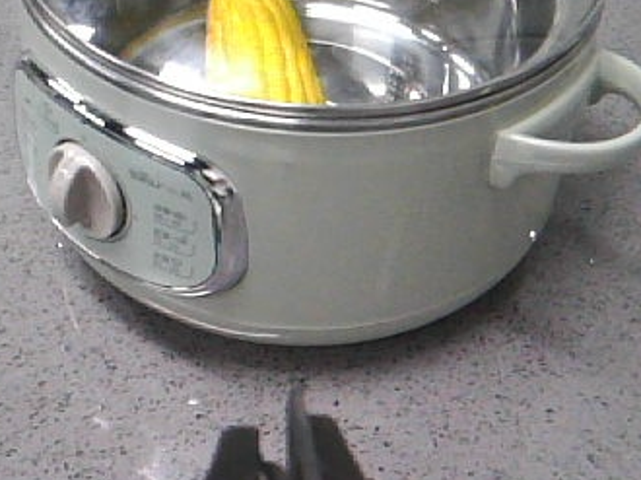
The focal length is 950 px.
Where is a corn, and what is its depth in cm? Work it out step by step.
Pixel: (259, 59)
Edge pixels: (208, 31), (302, 31)
Size in the image = 302 - 208 = 94 px
True size ≈ 4.3 cm
Distance from the camera = focal length · true size / size in the image = 950 · 4.3 / 94 = 43.5 cm
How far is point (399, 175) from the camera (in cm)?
33.0
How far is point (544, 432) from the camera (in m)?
0.39
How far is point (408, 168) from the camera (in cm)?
32.9
